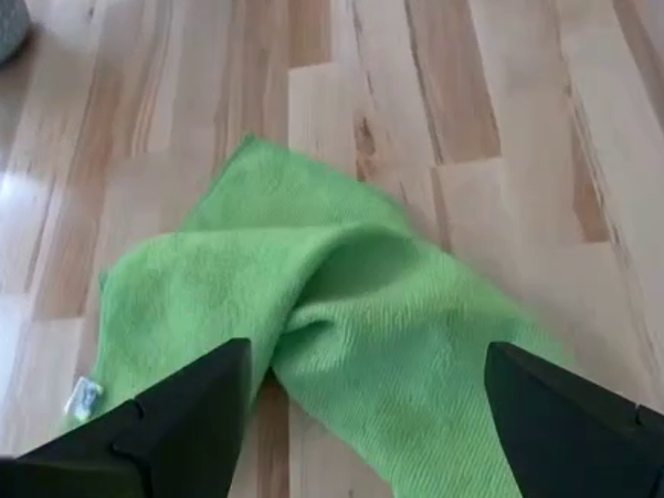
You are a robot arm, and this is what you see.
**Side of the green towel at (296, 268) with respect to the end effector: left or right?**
Left, I think.

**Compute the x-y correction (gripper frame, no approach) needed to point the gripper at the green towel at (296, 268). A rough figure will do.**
Move 3 centimeters to the left and 2 centimeters down.

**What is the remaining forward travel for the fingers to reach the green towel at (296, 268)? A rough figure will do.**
Around 13 centimeters to go.

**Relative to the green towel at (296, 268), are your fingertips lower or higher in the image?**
In the image, the fingertips appear lower than the green towel at (296, 268).

